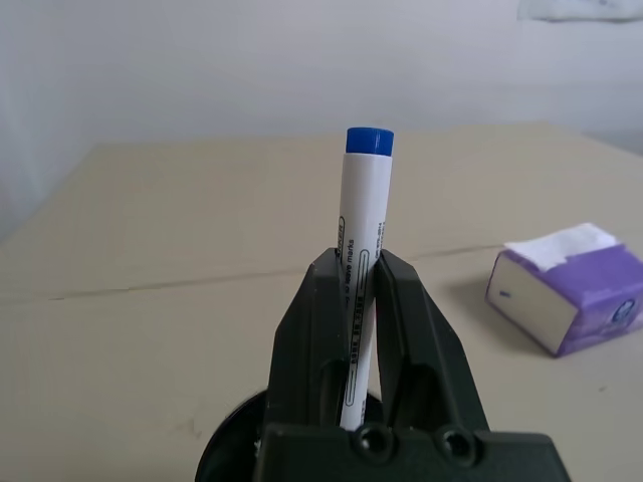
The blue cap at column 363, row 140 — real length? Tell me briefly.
Approximately 1.4 centimeters.
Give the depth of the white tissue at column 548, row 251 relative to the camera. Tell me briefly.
Around 36.5 centimeters.
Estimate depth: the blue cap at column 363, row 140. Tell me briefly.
Roughly 11.6 centimeters from the viewpoint.
